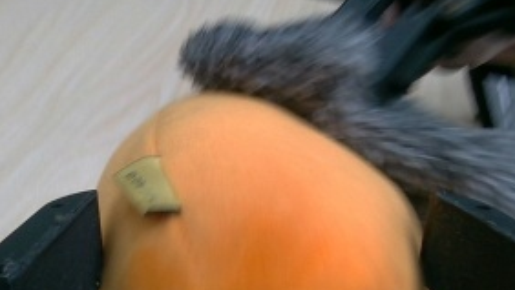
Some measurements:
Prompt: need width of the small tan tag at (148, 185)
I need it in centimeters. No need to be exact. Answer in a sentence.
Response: A grasp on the small tan tag at (148, 185) requires a jaw opening of about 1 cm.

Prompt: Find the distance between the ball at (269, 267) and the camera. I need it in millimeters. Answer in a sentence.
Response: From the viewpoint of this photo, the ball at (269, 267) is 87 mm away.

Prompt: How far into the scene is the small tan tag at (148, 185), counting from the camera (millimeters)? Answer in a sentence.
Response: The camera sees the small tan tag at (148, 185) at a depth of 99 mm.

